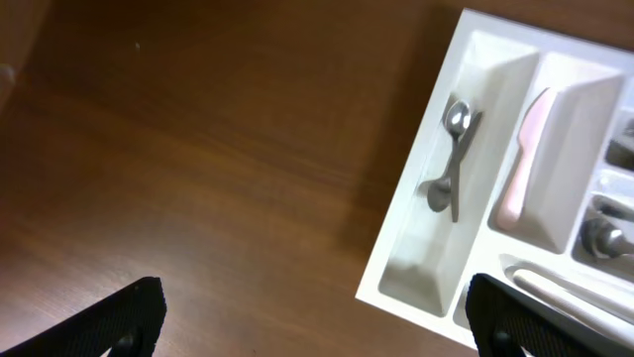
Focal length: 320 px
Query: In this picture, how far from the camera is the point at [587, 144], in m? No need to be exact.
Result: The point at [587, 144] sits about 0.33 m away.
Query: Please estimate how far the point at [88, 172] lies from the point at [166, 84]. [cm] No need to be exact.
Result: Estimated: 17 cm.
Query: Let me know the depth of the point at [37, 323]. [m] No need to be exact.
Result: Its depth is about 0.43 m.
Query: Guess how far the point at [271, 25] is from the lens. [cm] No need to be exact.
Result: 45 cm from the camera.
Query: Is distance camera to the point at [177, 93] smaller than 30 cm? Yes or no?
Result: no
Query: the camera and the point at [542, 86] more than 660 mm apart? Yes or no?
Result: no
